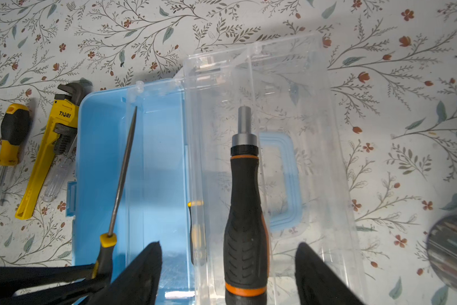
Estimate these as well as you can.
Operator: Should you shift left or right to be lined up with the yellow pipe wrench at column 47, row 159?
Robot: left
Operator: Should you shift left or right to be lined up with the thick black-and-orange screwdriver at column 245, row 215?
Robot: right
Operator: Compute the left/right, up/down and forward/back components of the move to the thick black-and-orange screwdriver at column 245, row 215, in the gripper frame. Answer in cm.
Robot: right 1.5 centimetres; down 2.1 centimetres; forward 4.4 centimetres
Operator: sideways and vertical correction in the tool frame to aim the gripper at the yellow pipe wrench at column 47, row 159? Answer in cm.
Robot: left 32.0 centimetres; down 8.3 centimetres
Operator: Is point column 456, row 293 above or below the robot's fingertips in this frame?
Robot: below
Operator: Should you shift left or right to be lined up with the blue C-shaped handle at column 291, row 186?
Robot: right
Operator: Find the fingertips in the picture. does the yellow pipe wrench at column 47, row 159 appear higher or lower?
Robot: higher
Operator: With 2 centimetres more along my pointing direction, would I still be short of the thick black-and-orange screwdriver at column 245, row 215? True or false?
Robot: true
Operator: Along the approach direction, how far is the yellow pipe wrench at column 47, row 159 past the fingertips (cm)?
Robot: approximately 23.2 centimetres
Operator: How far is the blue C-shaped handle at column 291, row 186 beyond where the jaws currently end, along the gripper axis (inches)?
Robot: approximately 6.0 inches
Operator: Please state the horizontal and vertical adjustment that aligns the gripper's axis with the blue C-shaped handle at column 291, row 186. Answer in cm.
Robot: right 9.3 centimetres; down 8.0 centimetres
